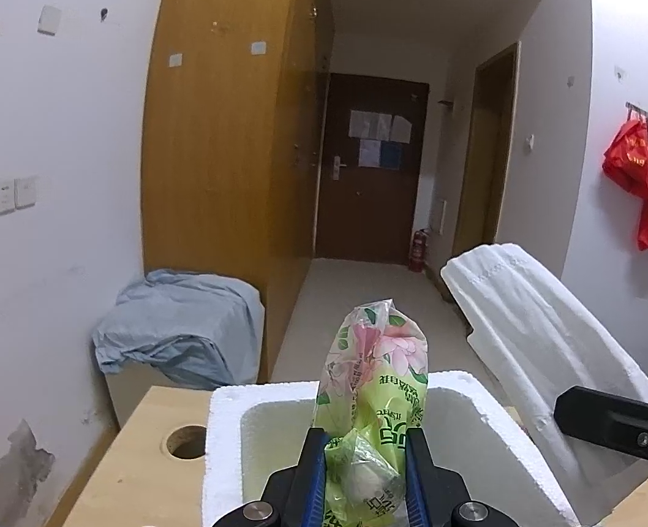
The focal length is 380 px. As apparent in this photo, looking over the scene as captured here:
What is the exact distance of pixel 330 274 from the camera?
3.58 metres

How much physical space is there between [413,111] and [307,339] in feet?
8.98

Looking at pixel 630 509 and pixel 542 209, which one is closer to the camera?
pixel 630 509

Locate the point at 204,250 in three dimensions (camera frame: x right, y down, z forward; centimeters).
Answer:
(-51.4, -7.1, 157.5)

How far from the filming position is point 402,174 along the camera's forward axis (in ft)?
12.74

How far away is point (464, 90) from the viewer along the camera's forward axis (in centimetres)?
294.5

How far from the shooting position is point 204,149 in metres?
1.47

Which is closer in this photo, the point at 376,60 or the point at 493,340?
the point at 493,340

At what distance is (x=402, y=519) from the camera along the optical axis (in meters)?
0.09

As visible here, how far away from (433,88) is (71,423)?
406.7cm

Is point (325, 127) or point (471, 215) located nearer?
point (471, 215)

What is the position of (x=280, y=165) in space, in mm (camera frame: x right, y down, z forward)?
(-202, -449, 1679)

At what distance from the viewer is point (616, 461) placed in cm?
9.0

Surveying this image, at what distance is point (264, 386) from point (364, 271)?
11.711 feet

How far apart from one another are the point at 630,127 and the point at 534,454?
170.5 centimetres

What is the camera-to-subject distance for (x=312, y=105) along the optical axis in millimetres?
2633

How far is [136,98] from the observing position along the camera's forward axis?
1.34 metres

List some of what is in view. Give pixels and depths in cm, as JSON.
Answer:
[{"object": "white cloth", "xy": [539, 344], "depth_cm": 12.5}, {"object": "white foam box", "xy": [231, 405], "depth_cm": 19.9}, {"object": "blue-covered cabinet", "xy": [177, 332], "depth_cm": 117.0}, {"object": "green flowered plastic pack", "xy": [375, 380], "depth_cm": 11.6}]
